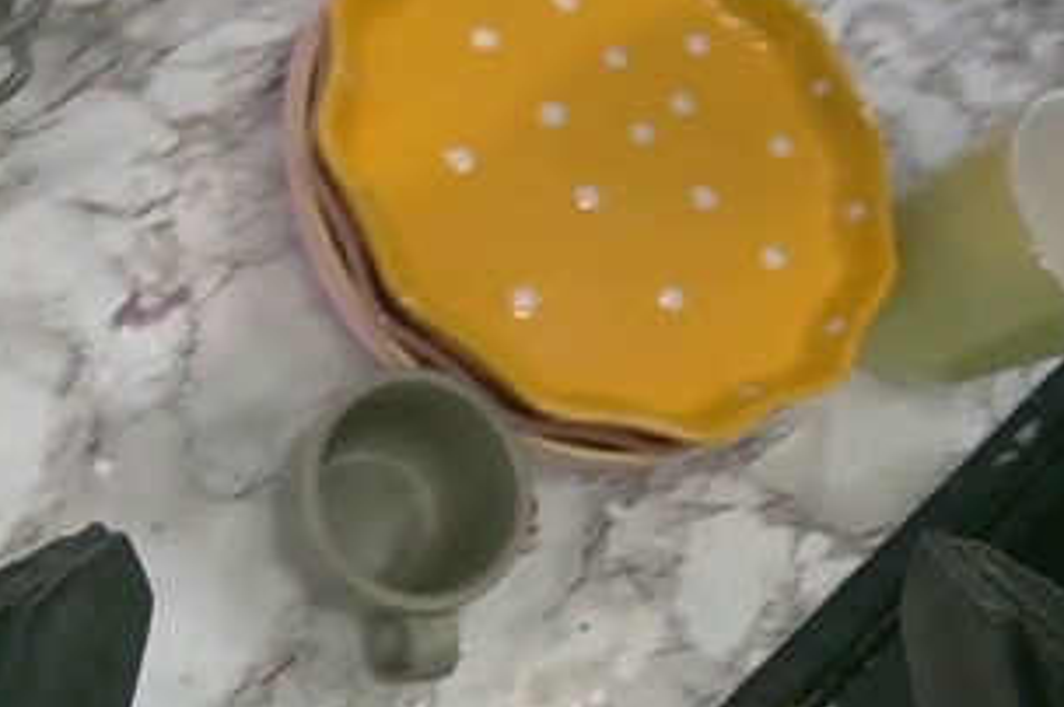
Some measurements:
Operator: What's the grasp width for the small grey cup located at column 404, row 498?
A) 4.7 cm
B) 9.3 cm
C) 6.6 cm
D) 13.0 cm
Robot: C) 6.6 cm
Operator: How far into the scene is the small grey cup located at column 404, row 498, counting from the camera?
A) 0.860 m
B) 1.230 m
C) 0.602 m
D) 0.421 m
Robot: D) 0.421 m
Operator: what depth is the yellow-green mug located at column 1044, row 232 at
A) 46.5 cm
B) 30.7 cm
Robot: A) 46.5 cm
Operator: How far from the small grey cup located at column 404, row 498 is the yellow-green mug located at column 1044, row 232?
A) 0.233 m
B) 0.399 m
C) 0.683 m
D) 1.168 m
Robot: A) 0.233 m
